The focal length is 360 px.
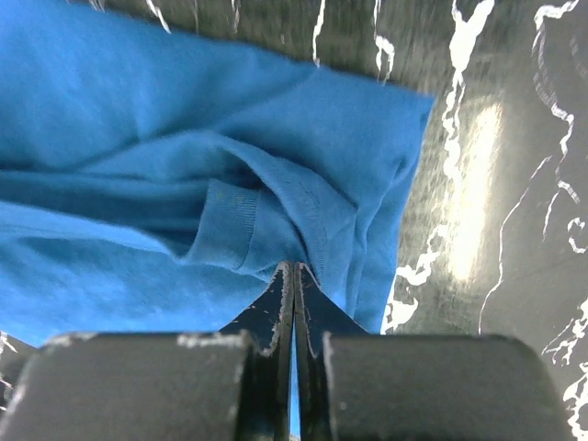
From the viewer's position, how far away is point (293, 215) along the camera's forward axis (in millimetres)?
150

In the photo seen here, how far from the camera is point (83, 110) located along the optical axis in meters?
0.164

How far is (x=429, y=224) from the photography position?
0.203m

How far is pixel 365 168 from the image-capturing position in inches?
6.22

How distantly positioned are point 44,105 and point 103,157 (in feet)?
0.112

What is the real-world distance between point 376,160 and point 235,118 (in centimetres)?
6.5

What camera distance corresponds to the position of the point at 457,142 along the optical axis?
18.4 cm

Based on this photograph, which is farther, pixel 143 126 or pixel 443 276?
pixel 443 276

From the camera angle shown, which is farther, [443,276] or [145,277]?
[443,276]

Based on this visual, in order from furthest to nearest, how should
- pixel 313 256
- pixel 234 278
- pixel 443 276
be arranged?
pixel 443 276 → pixel 234 278 → pixel 313 256

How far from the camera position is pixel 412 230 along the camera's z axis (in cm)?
20.5

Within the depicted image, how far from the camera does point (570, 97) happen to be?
6.78 inches

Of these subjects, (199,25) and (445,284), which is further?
(445,284)

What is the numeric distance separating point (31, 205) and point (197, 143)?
0.272ft

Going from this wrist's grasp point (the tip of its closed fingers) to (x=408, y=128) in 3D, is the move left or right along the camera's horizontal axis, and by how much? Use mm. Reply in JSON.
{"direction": "right", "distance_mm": 48}

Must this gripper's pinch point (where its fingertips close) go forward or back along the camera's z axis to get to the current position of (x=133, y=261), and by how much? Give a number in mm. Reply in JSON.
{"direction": "forward", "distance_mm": 35}

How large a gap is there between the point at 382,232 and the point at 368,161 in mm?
49

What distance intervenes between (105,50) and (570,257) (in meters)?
0.263

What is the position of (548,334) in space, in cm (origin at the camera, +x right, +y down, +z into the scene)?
(16.2, 7.1, 22.9)

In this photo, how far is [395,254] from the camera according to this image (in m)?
0.201

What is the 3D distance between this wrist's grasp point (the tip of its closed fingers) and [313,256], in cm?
1.2

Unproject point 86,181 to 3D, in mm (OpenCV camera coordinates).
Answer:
(-102, -21, 173)

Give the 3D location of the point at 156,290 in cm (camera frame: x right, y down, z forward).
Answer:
(-7.2, 3.4, 18.3)

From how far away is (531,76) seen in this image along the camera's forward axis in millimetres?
169

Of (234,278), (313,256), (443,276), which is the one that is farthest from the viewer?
(443,276)

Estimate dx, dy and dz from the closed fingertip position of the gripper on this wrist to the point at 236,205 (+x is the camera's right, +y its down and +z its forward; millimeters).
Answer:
(-25, -28, 8)

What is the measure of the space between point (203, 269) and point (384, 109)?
0.373ft
